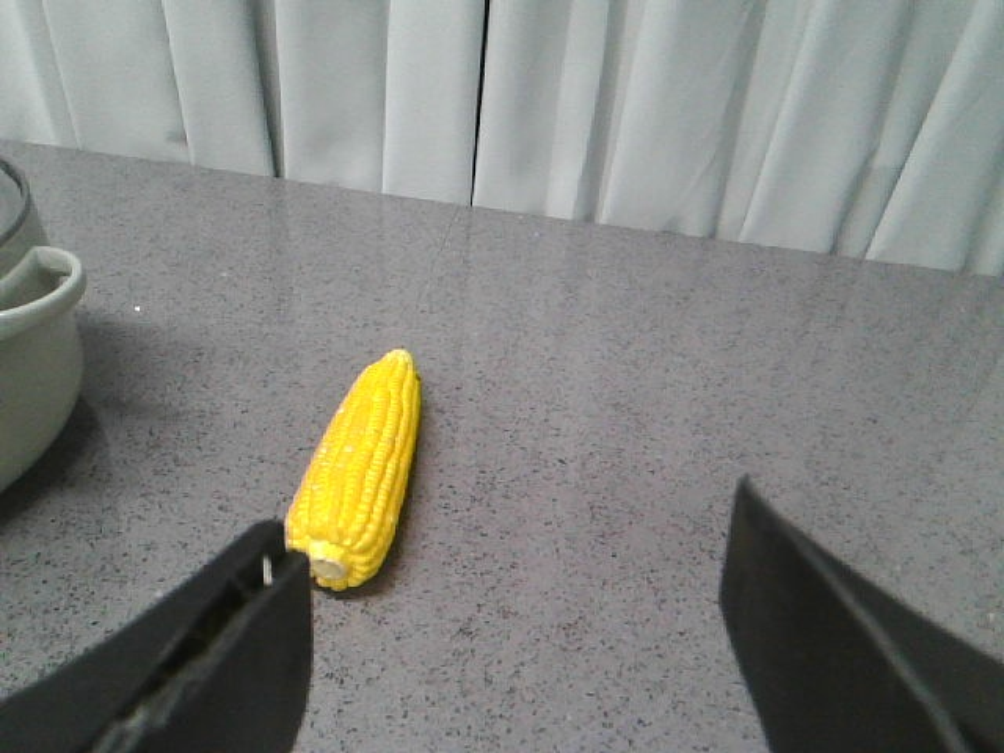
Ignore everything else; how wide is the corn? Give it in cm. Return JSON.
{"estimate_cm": 4.9}
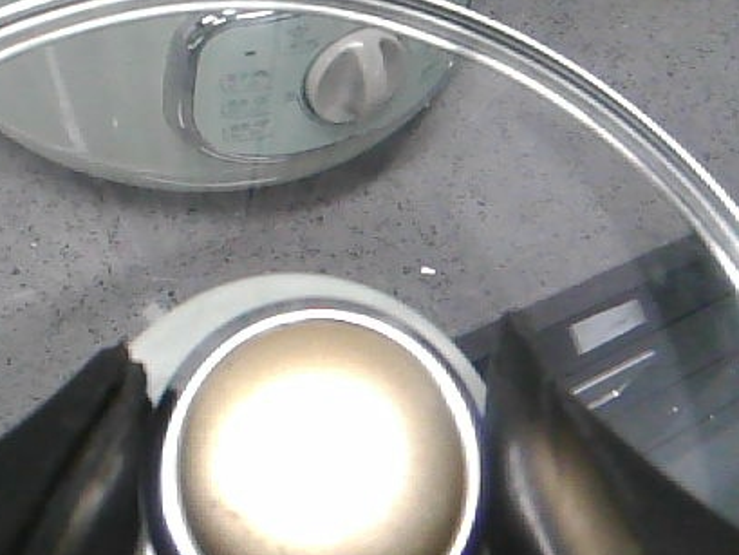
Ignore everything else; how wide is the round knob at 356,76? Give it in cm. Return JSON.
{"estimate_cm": 3.7}
